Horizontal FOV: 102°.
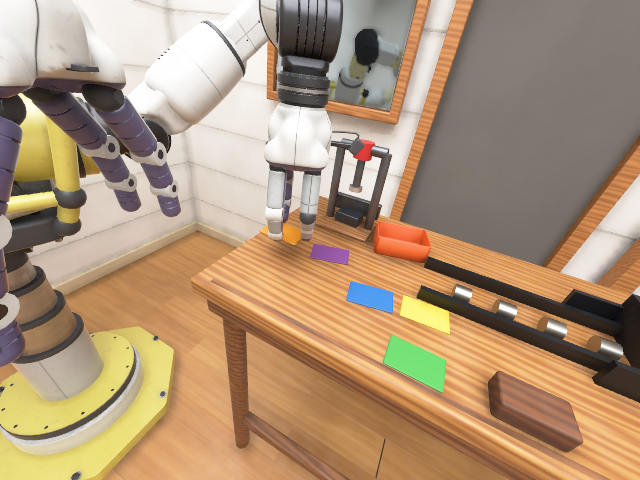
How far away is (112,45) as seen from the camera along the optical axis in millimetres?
1193

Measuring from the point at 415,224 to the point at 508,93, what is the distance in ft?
1.926

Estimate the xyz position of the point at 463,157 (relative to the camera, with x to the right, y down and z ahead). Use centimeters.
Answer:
(57.5, -33.1, 103.3)

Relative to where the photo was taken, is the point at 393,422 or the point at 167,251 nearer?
the point at 393,422

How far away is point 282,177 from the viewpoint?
430 millimetres

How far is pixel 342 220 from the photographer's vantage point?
2.410 ft

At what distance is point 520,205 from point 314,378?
112.1 cm

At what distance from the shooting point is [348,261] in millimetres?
607

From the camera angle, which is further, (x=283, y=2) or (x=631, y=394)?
(x=631, y=394)

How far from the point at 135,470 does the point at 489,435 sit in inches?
42.06

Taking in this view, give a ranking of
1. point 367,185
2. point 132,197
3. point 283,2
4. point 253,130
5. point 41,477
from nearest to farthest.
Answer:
1. point 283,2
2. point 132,197
3. point 41,477
4. point 367,185
5. point 253,130

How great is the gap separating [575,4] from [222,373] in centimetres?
175.7

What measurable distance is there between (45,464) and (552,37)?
2021 mm

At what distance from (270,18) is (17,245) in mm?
677

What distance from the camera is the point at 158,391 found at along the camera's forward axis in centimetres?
98.7

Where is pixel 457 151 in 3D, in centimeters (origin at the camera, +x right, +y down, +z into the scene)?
(55.1, -35.5, 103.3)

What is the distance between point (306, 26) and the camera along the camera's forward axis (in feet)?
1.114

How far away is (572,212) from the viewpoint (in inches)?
37.61

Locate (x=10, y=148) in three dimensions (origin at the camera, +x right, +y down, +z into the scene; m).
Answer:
(-0.195, -0.058, 0.162)

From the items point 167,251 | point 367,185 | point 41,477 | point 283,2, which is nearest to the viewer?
point 283,2

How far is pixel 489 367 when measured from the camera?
1.359ft

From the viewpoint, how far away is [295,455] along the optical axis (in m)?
0.741

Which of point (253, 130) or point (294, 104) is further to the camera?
point (253, 130)
